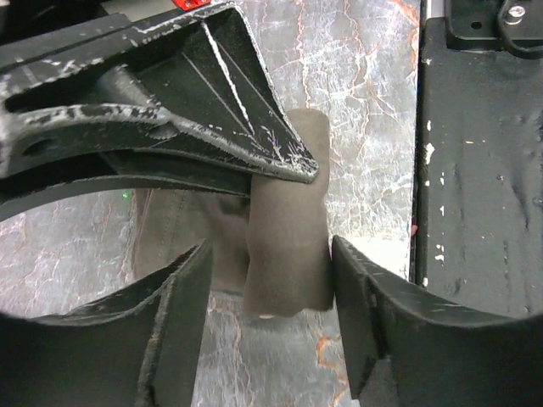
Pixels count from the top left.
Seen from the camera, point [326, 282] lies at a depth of 14.1 centimetres.
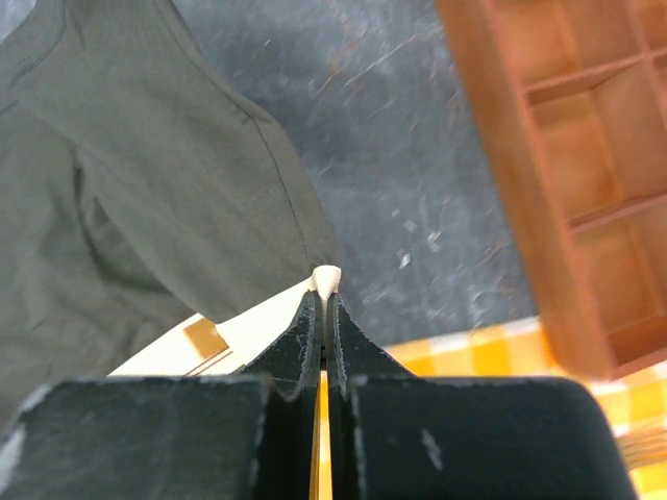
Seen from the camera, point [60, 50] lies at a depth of 22.1 centimetres.
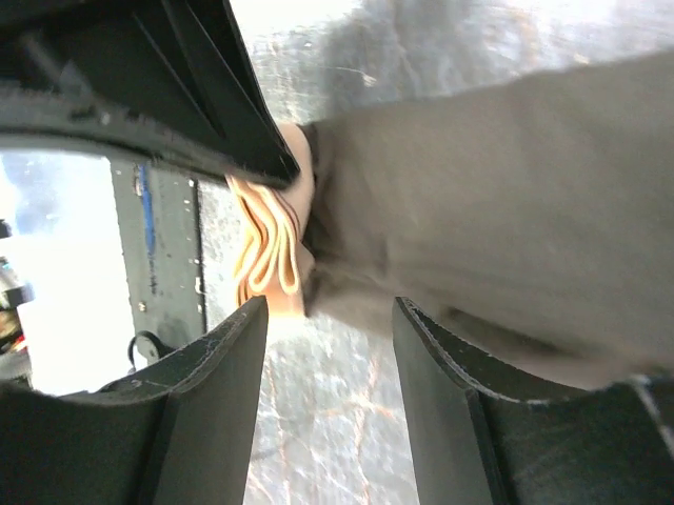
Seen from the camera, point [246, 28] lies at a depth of 19.7 centimetres.
